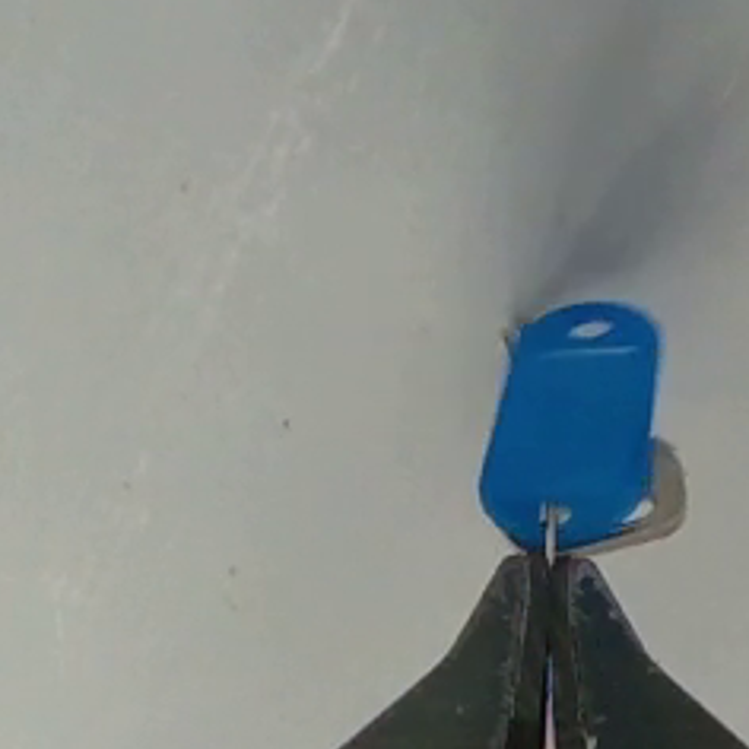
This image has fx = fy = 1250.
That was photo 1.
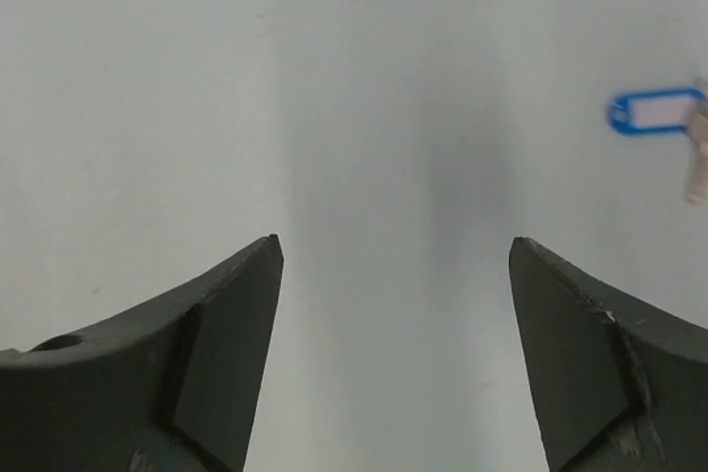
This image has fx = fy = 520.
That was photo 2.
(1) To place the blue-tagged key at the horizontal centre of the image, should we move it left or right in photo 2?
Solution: left
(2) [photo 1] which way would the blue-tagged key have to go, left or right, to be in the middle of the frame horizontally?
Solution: left
